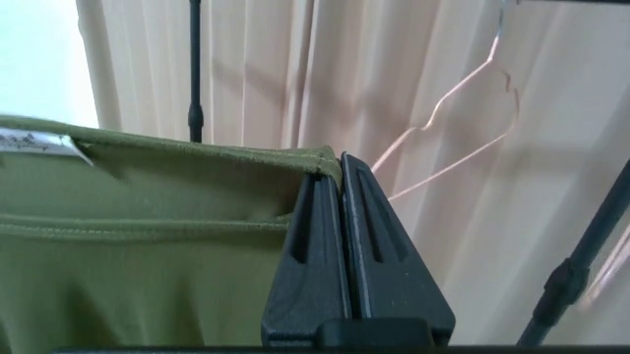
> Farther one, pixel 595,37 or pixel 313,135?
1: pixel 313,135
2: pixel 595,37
1
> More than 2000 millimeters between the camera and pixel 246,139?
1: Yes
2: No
2
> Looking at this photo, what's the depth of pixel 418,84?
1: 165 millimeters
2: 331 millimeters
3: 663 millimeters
3
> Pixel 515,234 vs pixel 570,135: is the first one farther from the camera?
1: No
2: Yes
2
